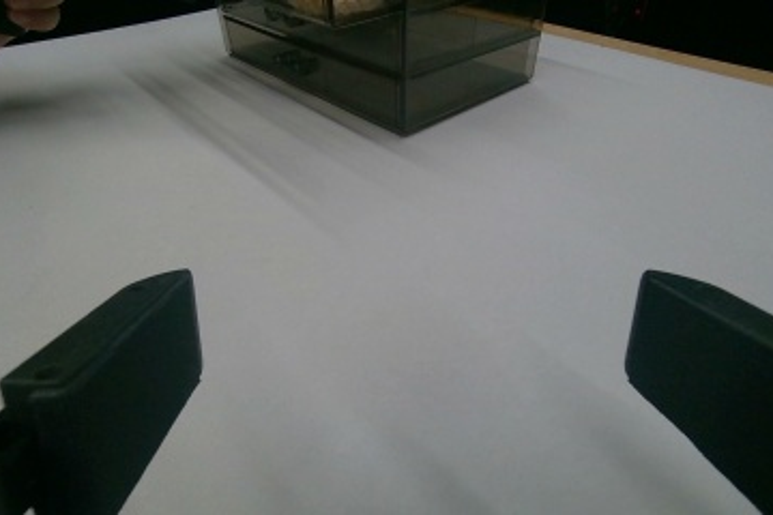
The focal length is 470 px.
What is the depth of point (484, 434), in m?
0.138
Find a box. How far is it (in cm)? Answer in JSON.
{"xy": [402, 59], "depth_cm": 25.8}
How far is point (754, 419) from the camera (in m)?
0.067
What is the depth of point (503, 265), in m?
0.196
